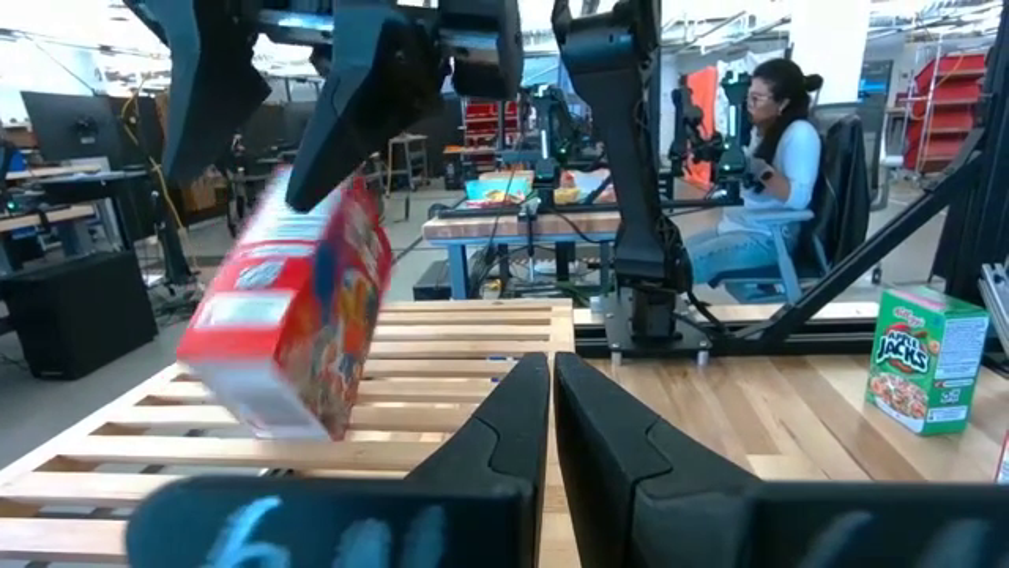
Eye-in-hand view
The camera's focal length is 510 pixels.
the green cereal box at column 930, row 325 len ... 0.13 m
